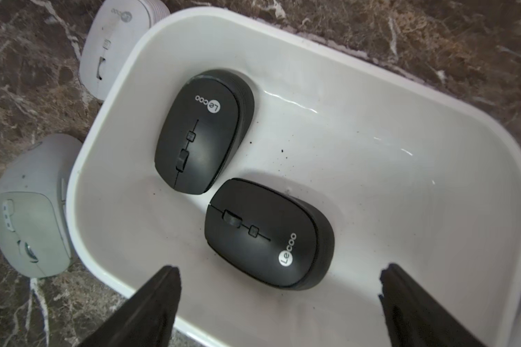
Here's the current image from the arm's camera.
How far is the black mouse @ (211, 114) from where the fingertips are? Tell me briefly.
118 mm in a straight line.

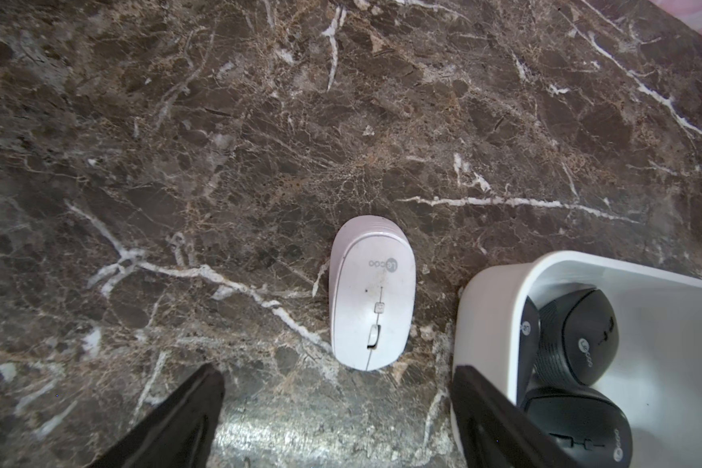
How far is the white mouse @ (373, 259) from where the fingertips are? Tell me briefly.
87 mm in a straight line.

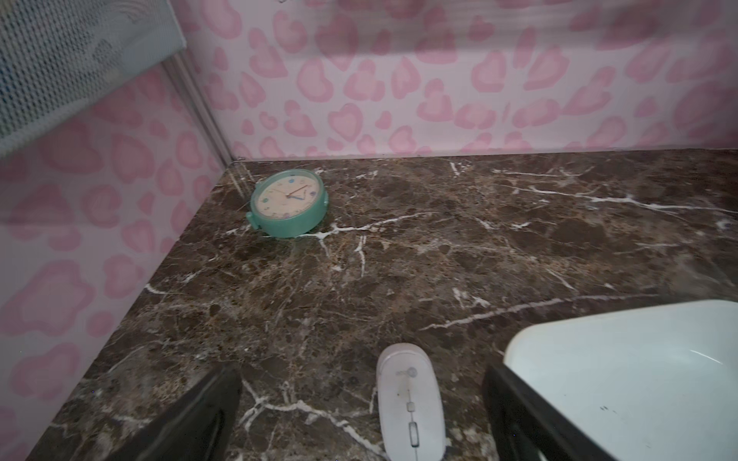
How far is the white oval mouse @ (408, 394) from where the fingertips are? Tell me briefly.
174 mm in a straight line.

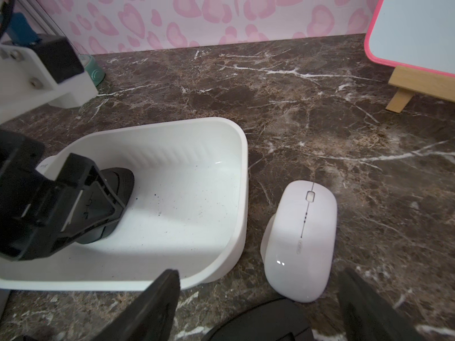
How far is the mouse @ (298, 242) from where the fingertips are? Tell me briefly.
82 mm in a straight line.

